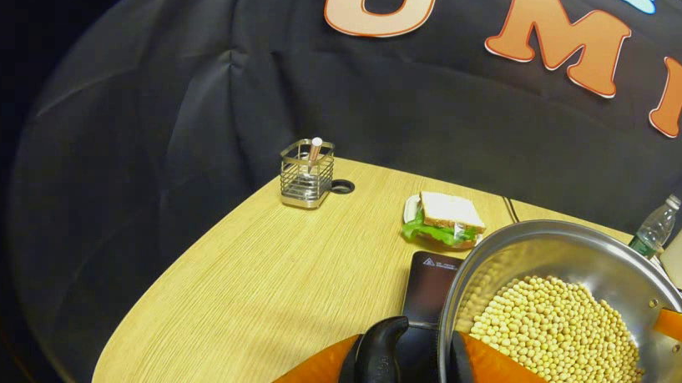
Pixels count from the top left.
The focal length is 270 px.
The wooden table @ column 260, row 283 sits 12.0 inches from the camera.
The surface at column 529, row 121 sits 19.7 inches from the camera.
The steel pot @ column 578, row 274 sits 6.1 inches from the camera.
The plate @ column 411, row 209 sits 18.5 inches from the camera.
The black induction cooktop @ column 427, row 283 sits 10.4 inches from the camera.
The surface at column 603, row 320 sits 4.6 inches from the camera.
